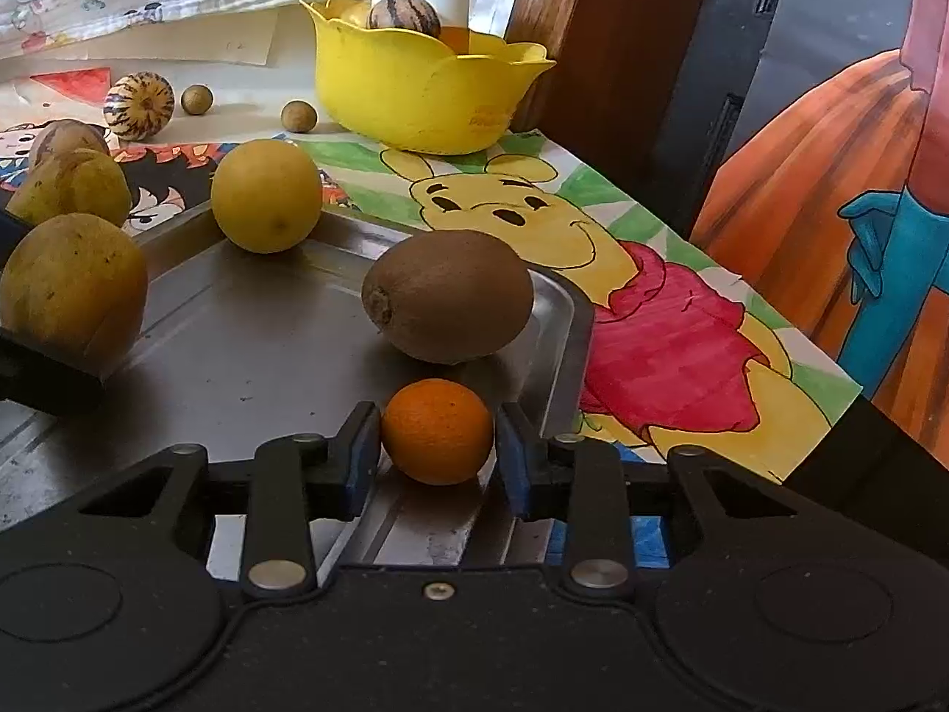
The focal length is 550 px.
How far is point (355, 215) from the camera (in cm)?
28.4
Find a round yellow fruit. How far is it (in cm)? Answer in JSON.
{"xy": [264, 196], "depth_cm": 23.5}
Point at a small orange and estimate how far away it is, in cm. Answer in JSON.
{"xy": [438, 430], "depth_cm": 13.9}
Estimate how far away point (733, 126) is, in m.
0.566
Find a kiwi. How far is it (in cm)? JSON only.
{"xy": [449, 296], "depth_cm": 18.8}
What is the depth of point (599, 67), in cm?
53.8
